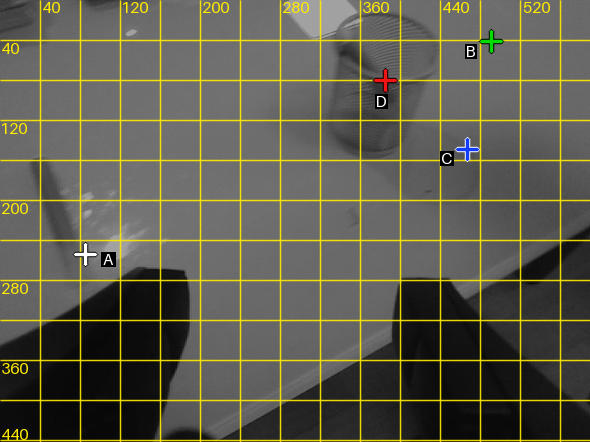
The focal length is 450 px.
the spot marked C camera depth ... 17.3 inches
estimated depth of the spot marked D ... 13.7 inches
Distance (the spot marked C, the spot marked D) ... 5.6 inches
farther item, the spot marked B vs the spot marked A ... the spot marked B
